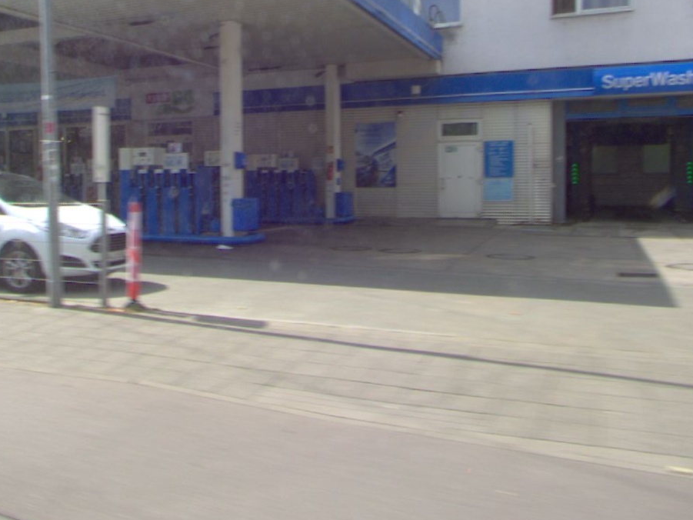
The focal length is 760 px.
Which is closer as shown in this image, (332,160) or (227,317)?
(227,317)

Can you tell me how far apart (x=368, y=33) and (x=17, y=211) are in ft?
32.0

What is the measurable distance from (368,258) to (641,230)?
8772mm

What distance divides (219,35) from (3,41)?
530cm

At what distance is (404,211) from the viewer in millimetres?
21411

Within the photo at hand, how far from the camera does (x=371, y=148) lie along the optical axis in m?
21.5

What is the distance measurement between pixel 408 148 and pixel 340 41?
475 cm

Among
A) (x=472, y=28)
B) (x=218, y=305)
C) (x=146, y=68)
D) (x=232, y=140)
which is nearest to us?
(x=218, y=305)

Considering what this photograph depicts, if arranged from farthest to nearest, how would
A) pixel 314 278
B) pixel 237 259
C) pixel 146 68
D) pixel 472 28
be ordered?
1. pixel 146 68
2. pixel 472 28
3. pixel 237 259
4. pixel 314 278

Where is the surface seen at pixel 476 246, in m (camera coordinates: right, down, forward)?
(2.51, -0.28, 15.36)

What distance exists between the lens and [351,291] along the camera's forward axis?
942 cm

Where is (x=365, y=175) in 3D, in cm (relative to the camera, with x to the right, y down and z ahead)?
(52, -233, 2164)

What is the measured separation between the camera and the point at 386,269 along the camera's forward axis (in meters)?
12.1

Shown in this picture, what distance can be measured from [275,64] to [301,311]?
44.8ft

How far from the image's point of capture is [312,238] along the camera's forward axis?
55.0 ft

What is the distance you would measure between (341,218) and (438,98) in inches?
160

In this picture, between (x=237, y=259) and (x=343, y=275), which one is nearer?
(x=343, y=275)

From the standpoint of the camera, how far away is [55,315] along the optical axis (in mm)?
7373

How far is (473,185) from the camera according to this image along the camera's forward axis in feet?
68.2

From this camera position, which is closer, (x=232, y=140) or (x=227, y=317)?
(x=227, y=317)

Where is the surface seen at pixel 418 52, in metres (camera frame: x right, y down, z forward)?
(1.73, -4.90, 18.58)

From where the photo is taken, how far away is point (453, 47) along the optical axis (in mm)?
20406

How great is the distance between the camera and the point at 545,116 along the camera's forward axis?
65.7 ft
